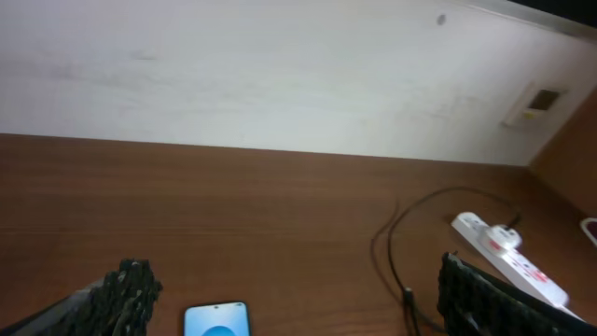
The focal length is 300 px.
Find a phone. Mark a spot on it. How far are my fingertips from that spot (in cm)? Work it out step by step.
Where the fingertips would meet: pixel (296, 275), depth: about 9.5 cm
Phone: pixel (220, 318), depth: about 36.3 cm
Forward = object depth - fingertip depth = 36.3 - 9.5 = 26.8 cm
Right of the fingertips: about -9.4 cm
Down from the fingertips: about 14.7 cm
Distance = sqrt(forward^2 + right^2 + down^2) = sqrt(26.8^2 + (-9.4)^2 + 14.7^2) = 32.0 cm
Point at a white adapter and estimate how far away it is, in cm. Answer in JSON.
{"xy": [496, 241], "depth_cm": 54.1}
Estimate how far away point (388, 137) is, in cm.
73.8
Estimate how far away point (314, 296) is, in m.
0.42
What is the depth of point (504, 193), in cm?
78.4
